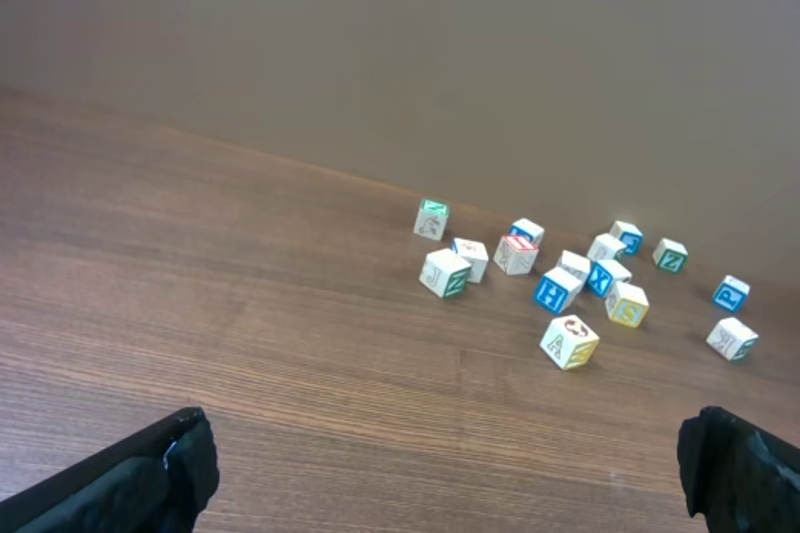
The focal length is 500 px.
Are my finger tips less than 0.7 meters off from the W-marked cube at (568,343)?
yes

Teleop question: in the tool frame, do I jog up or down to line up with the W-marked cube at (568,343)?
down

